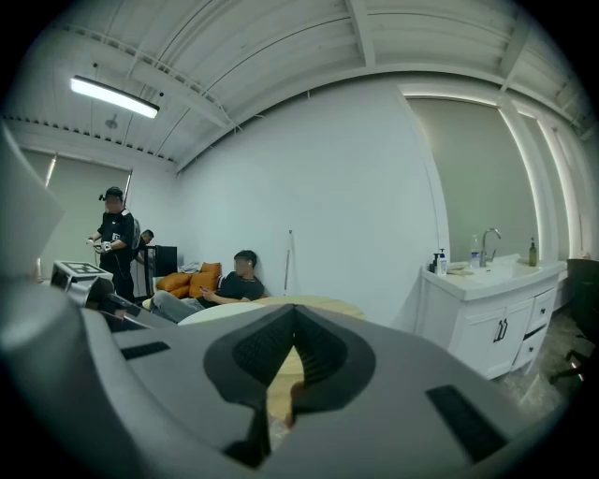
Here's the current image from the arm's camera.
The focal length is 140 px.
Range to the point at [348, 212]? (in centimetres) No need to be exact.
101
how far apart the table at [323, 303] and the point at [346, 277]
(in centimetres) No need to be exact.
41
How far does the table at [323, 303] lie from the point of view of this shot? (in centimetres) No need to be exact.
65
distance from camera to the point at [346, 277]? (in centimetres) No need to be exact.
99
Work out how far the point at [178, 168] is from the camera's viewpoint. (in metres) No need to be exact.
2.20
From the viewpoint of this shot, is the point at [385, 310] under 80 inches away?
yes
